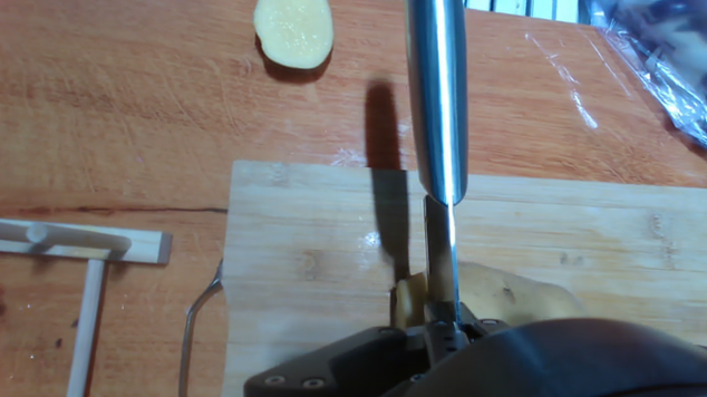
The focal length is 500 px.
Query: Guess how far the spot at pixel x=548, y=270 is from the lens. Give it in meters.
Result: 0.318 m
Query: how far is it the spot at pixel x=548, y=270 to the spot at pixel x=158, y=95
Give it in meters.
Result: 0.280 m
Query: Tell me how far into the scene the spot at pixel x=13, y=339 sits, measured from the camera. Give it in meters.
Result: 0.311 m
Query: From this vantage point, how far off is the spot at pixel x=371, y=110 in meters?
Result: 0.348 m
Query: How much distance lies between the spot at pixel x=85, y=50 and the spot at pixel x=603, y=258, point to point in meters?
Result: 0.369 m
